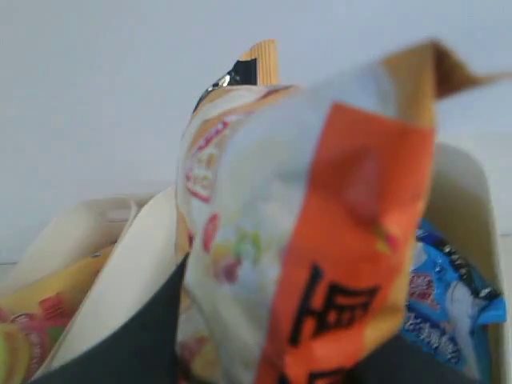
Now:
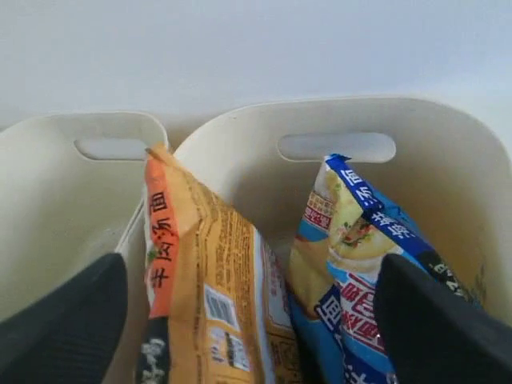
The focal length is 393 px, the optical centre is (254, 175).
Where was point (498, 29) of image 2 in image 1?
[474, 100]
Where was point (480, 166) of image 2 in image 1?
[479, 187]
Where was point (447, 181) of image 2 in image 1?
[465, 199]
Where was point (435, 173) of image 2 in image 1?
[456, 194]
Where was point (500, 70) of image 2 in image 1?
[485, 122]
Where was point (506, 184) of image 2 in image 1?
[492, 198]
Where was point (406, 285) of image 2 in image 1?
on the gripper
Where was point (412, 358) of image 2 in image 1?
on the gripper
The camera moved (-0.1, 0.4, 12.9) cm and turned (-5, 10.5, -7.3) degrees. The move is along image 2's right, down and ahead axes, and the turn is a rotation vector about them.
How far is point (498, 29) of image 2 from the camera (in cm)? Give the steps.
Same point in image 1: (474, 100)
Lens distortion: small
Without the rotation = (474, 100) rotated by (5, -10.5, 7.3) degrees = (399, 94)
Disparity in x = 399 - 498 = -99 px
Pixels from centre = 399 - 254 = 145 px
Depth = (focal length * move right - pixels from centre * move ahead) / disparity = (393 * (-0.1) - 145 * 12.9) / (-99) = (-39.3 - 1870.5) / (-99) = -1909.8 / (-99) = 19.3 cm
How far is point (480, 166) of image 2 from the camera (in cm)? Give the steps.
Same point in image 1: (479, 187)
Lens distortion: small
Without the rotation = (479, 187) rotated by (5, -10.5, 7.3) degrees = (391, 175)
Disparity in x = 391 - 480 = -89 px
Pixels from centre = 391 - 254 = 137 px
Depth = (focal length * move right - pixels from centre * move ahead) / disparity = (393 * (-0.1) - 137 * 12.9) / (-89) = (-39.3 - 1767.3) / (-89) = -1806.6 / (-89) = 20.3 cm
